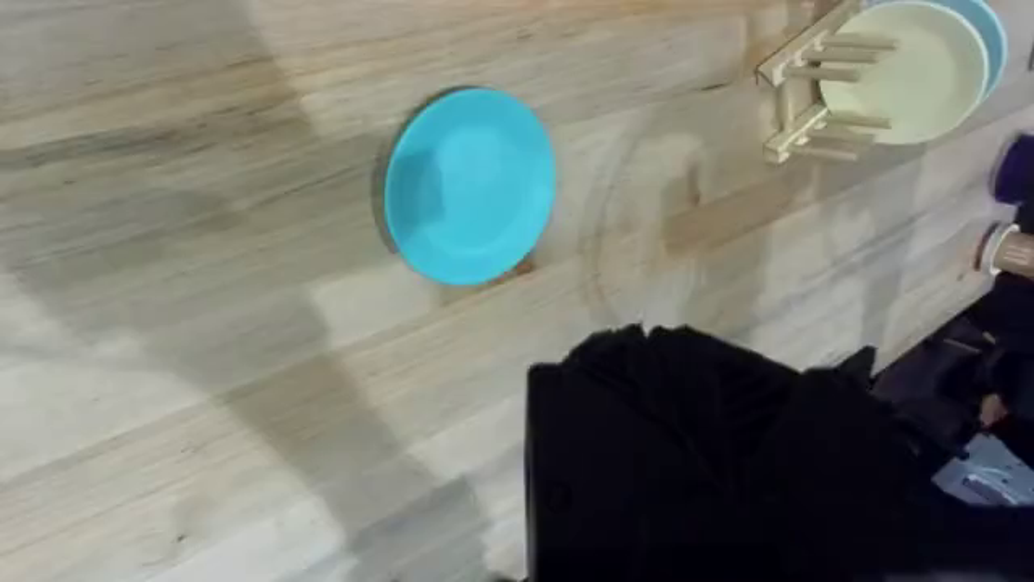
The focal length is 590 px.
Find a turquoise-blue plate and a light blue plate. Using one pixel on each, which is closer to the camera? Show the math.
Turquoise-blue plate: at (469, 183), depth ≈ 34.6 cm
Light blue plate: at (981, 29), depth ≈ 41.7 cm
Comparison: 34.6 < 41.7
Answer: turquoise-blue plate
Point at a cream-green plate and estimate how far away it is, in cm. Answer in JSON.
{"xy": [902, 71], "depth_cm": 44.8}
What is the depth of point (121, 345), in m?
0.276
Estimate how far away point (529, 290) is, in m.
0.406
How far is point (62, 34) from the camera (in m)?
0.228
